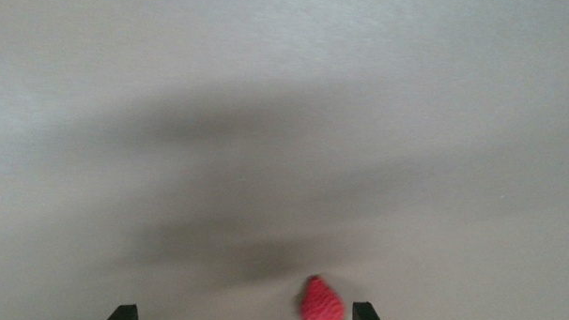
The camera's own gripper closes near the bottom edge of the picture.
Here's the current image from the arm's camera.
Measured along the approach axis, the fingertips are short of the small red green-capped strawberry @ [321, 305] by 7.7 cm.
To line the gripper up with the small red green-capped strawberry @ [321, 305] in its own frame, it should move 4.6 cm right and 3.8 cm down.
